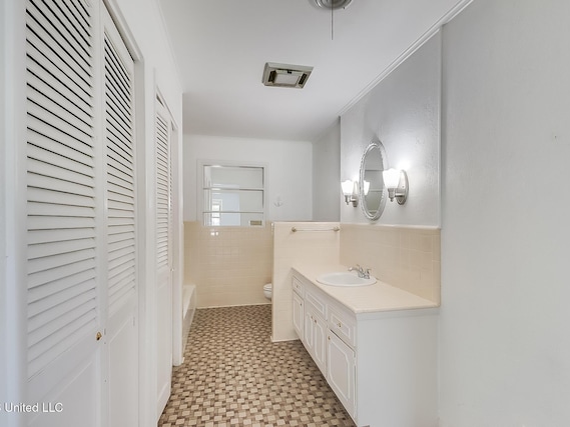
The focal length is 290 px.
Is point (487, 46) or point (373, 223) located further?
point (373, 223)

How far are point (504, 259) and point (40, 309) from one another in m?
1.68

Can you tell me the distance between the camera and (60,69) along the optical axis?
75 centimetres

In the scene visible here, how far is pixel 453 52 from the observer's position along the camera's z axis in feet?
5.19

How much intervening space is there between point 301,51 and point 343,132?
1271mm

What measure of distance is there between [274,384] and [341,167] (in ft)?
7.12

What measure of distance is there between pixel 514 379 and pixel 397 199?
1202 mm

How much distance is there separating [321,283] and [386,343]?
70cm

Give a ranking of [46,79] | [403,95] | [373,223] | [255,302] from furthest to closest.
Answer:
1. [255,302]
2. [373,223]
3. [403,95]
4. [46,79]

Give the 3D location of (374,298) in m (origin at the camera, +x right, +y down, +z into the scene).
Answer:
(0.58, 0.55, 1.83)

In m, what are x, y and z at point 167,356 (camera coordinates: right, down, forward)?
(-0.82, 1.01, 2.05)

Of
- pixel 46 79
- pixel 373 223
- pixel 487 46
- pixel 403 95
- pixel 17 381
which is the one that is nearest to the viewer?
pixel 17 381

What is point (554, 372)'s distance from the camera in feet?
3.52

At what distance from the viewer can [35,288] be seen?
2.19 feet

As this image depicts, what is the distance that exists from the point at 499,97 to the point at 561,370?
46.1 inches

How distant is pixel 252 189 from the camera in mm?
4322

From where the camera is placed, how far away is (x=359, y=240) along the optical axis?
266cm

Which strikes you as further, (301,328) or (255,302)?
(255,302)

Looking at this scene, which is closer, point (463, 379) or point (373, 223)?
point (463, 379)

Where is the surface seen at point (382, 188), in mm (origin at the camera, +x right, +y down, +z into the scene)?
(793, -203, 2295)

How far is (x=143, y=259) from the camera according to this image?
4.68 ft

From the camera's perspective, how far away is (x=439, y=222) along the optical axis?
1678mm

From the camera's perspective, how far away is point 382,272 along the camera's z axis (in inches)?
88.9
